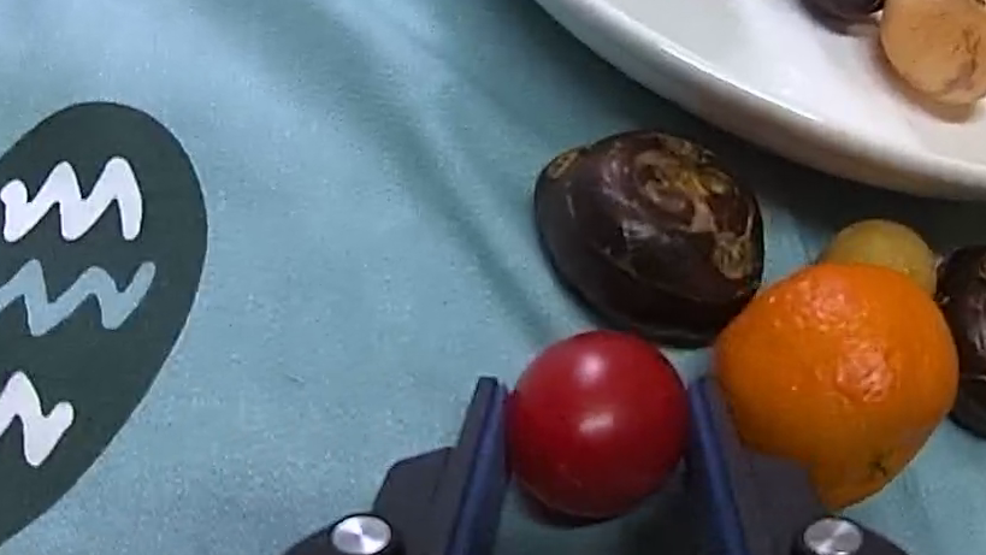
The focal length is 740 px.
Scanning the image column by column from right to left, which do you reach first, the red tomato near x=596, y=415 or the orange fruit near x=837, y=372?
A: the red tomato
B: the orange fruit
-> B
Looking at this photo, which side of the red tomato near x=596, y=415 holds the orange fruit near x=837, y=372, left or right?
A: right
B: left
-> A
